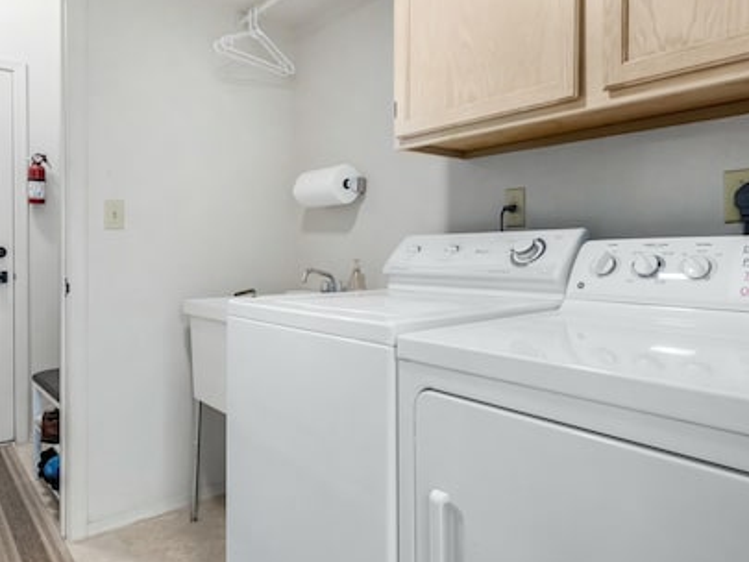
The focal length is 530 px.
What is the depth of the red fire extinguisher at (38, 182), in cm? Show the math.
Edges: (38, 153), (35, 204)
Physical size ≈ 28.5 cm
Apparent size = sqrt((38 - 35)^2 + (204 - 153)^2) = 51 px
Distance from the camera = focal length * physical size / apparent size = 530 * 28.5 / 51 = 296.2 cm
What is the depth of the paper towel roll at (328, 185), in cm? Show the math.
Edges: (292, 189), (365, 183)
Physical size ≈ 30.3 cm
Apparent size = sqrt((365 - 292)^2 + (189 - 183)^2) = 73 px
Distance from the camera = focal length * physical size / apparent size = 530 * 30.3 / 73 = 220.0 cm
